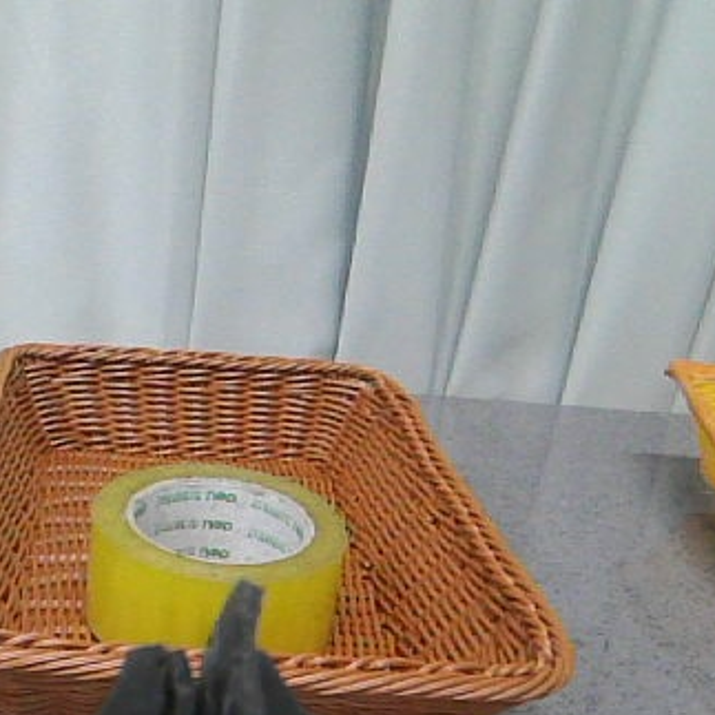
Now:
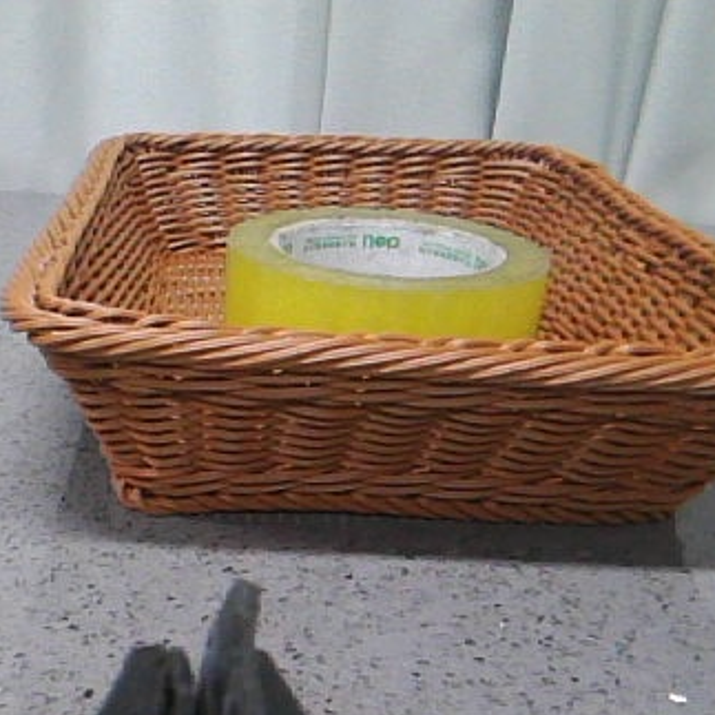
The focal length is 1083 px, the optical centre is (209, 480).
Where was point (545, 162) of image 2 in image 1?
[372, 386]
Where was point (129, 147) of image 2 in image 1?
[18, 359]
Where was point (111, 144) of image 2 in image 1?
[2, 362]
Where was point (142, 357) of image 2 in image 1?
[12, 671]
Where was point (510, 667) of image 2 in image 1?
out of view
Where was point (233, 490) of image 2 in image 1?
out of view
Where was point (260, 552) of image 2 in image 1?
out of view
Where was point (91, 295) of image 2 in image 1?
out of view
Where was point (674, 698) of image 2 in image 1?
out of view
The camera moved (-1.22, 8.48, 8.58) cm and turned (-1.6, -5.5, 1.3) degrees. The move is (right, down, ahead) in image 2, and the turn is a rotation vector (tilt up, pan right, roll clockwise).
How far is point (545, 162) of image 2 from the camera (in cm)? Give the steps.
Match in image 1: (372, 386)
Lens distortion: small
Corrected for the turn = (372, 386) rotated by (1.6, 5.5, -1.3) degrees = (478, 348)
Shift in y = 348 - 162 = 186 px
Pixels from centre = 348 - 480 = -132 px
Depth = (focal length * move down - pixels from centre * move ahead) / shift = (1083 * 8.48 - (-132) * 8.58) / 186 = (9183.84 - (-1132.56)) / 186 = 10316.4 / 186 = 55.5 cm
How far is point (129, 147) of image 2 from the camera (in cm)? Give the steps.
Match in image 1: (18, 359)
Lens distortion: small
Corrected for the turn = (18, 359) rotated by (1.6, 5.5, -1.3) degrees = (120, 333)
Shift in y = 333 - 147 = 186 px
Pixels from centre = 333 - 480 = -147 px
Depth = (focal length * move down - pixels from centre * move ahead) / shift = (1083 * 8.48 - (-147) * 8.58) / 186 = (9183.84 - (-1261.26)) / 186 = 10445.1 / 186 = 56.2 cm
